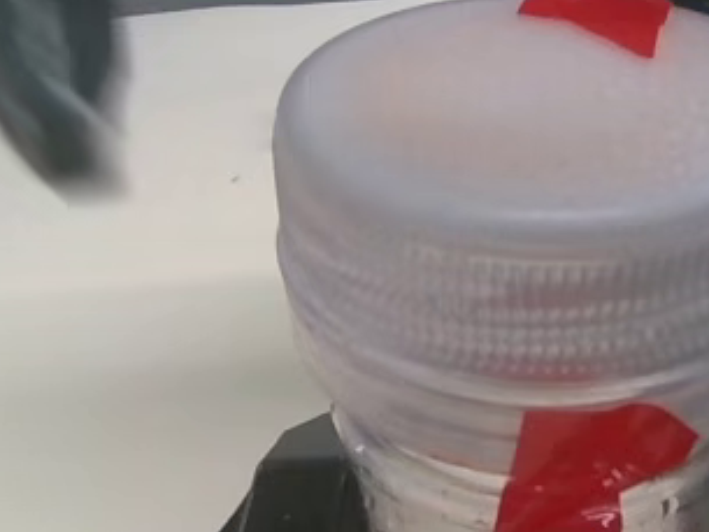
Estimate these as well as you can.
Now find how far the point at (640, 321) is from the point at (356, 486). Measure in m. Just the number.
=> 0.028
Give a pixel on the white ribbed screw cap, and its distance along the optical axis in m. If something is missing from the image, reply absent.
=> (552, 233), 0.052 m
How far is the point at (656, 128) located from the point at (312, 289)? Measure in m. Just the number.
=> 0.025
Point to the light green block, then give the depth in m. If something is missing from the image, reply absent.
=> absent
